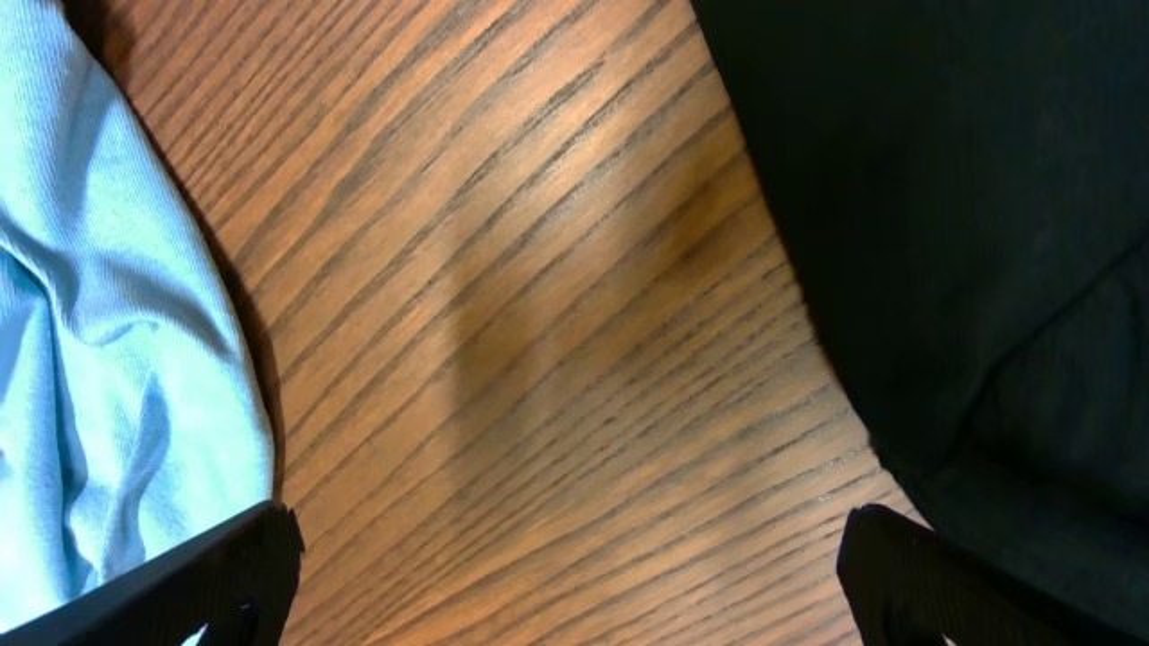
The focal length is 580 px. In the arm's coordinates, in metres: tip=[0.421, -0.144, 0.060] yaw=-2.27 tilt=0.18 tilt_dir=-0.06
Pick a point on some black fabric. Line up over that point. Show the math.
Black fabric: at (943, 115)
Where the gripper would land: (596, 380)
Offset right in the picture ≈ 0.075 m
Offset up in the picture ≈ 0.069 m
Picture right, in the arm's axes = (cos(yaw), sin(yaw)) = (cos(-2.27), sin(-2.27)) = (-0.644, -0.765)
Picture up, in the arm's axes = (-sin(yaw), cos(yaw)) = (0.765, -0.644)
Move = offset right × picture right + offset up × picture up = 0.075 × (-0.644, -0.765) + 0.069 × (0.765, -0.644) = (0.004, -0.102) m
New position = tip + move = (0.421, -0.144) + (0.004, -0.102) = (0.425, -0.246) m
Length of the move = √(0.004² + (-0.102)²) = 0.102 m
Lined up to begin with (within 0.02 m)? 0.102 ≥ 0.02, so no
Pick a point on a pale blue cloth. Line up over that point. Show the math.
Pale blue cloth: at (133, 420)
Where the gripper would land: (596, 380)
Offset right in the picture ≈ -0.146 m
Offset up in the picture ≈ -0.022 m
Picture right, in the arm's axes = (cos(yaw), sin(yaw)) = (cos(-2.27), sin(-2.27)) = (-0.644, -0.765)
Picture up, in the arm's axes = (-sin(yaw), cos(yaw)) = (0.765, -0.644)
Move = offset right × picture right + offset up × picture up = -0.146 × (-0.644, -0.765) + (-0.022) × (0.765, -0.644) = (0.077, 0.126) m
New position = tip + move = (0.421, -0.144) + (0.077, 0.126) = (0.498, -0.018) m
Length of the move = √(0.077² + 0.126²) = 0.148 m
Lined up to begin with (within 0.02 m)? 0.148 ≥ 0.02, so no
